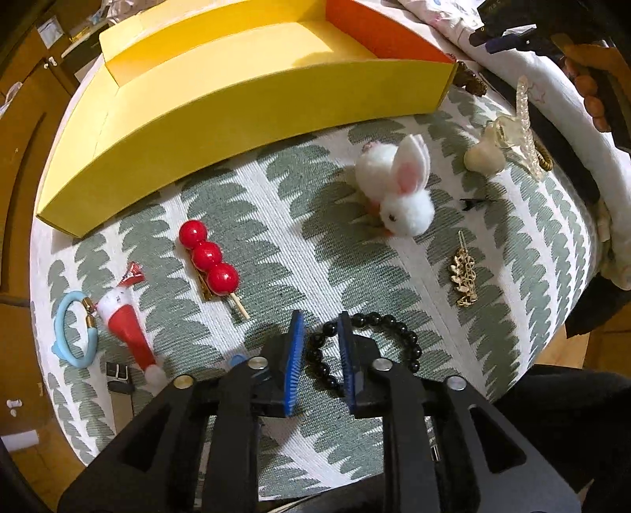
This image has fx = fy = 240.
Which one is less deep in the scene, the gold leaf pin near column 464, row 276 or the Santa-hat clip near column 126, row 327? the Santa-hat clip
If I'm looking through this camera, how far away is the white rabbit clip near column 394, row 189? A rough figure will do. 12 centimetres
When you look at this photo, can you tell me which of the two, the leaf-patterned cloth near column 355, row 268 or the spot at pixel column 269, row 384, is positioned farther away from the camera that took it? the leaf-patterned cloth near column 355, row 268
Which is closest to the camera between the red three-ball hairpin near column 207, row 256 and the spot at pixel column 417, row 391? the spot at pixel column 417, row 391
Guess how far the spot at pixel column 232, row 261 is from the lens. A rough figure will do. 15 centimetres
